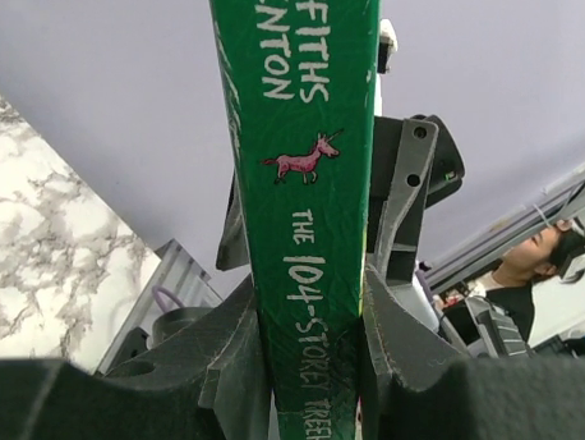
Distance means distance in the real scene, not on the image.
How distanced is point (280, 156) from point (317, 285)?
3.1 cm

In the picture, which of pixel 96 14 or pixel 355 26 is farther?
pixel 96 14

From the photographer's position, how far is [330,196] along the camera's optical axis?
87mm

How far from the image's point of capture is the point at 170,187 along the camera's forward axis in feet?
2.606

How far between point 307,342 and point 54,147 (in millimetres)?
755

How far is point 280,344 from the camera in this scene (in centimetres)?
11.2

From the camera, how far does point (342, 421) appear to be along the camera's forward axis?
13.1 cm

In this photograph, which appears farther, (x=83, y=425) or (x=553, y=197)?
(x=553, y=197)

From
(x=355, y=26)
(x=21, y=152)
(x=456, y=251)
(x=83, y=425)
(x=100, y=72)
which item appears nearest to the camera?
(x=83, y=425)

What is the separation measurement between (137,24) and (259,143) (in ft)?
2.256

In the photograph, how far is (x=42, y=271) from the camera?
587 mm

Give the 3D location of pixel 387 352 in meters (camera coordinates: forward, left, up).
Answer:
(0.081, -0.016, -0.022)

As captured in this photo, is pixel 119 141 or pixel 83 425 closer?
pixel 83 425

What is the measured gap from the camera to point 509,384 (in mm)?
32

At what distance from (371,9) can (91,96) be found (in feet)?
2.442

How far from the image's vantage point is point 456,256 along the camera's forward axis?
2.625ft

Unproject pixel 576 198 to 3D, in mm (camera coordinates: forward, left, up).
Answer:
(704, -423, 31)

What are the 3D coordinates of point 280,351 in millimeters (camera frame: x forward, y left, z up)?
(113, 2, -29)

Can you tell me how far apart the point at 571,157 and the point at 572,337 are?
2345mm

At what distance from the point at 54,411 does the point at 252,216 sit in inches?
2.14

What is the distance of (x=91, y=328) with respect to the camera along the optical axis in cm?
59.8

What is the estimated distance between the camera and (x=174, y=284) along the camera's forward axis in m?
0.780

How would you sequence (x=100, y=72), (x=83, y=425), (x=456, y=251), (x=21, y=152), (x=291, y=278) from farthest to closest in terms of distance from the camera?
1. (x=456, y=251)
2. (x=100, y=72)
3. (x=21, y=152)
4. (x=291, y=278)
5. (x=83, y=425)
